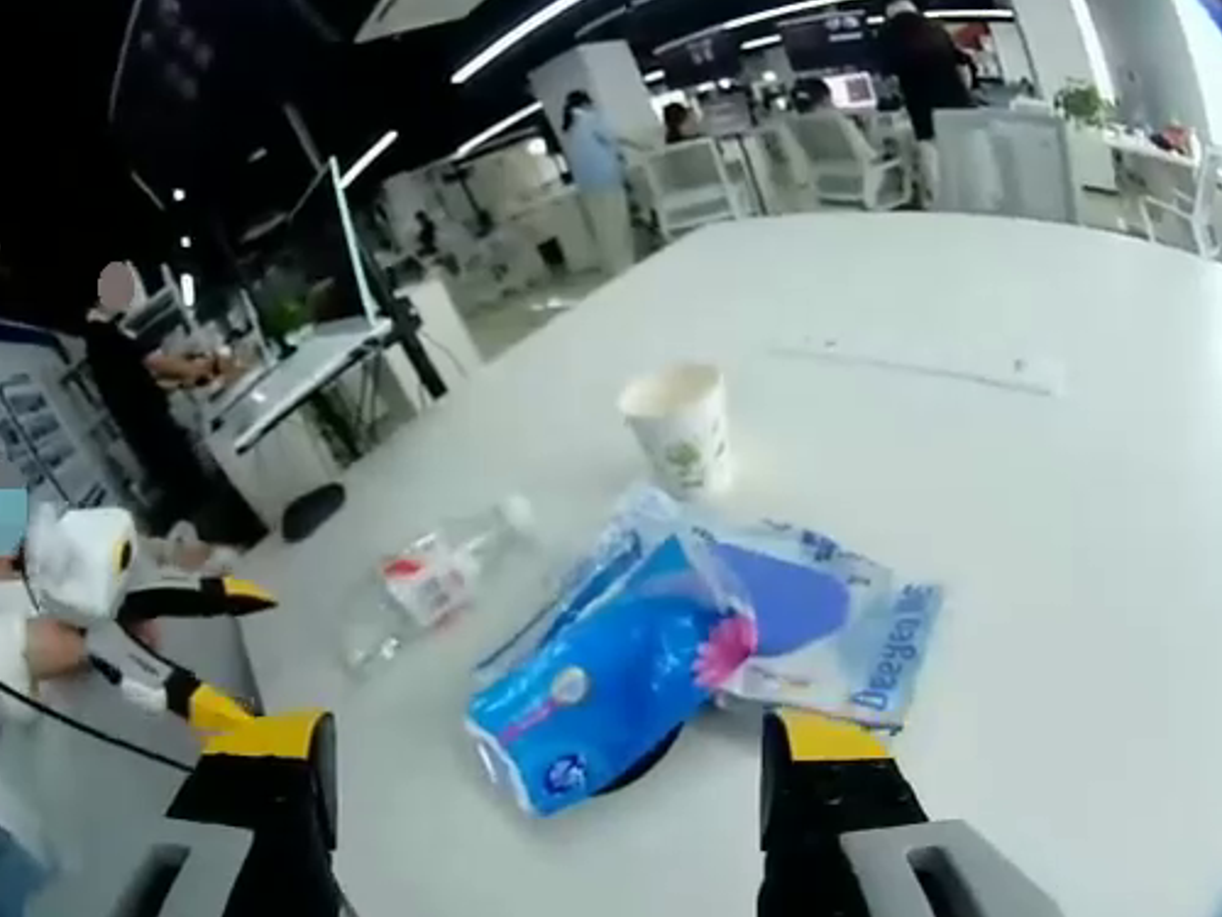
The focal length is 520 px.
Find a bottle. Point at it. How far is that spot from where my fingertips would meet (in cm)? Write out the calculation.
Where the fingertips would meet: at (581, 697), depth ≈ 12.8 cm
Bottle: at (424, 585), depth ≈ 34.7 cm
Ahead = object depth − fingertip depth = 34.7 − 12.8 = 21.9 cm
Right of the fingertips ≈ -9.0 cm
Down from the fingertips ≈ 1.3 cm
Straight-line distance = √(ahead² + right² + down²) = √(21.9² + (-9.0)² + 1.3²) = 23.7 cm
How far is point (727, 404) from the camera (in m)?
0.45
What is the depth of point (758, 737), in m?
0.21
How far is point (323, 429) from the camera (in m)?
1.91
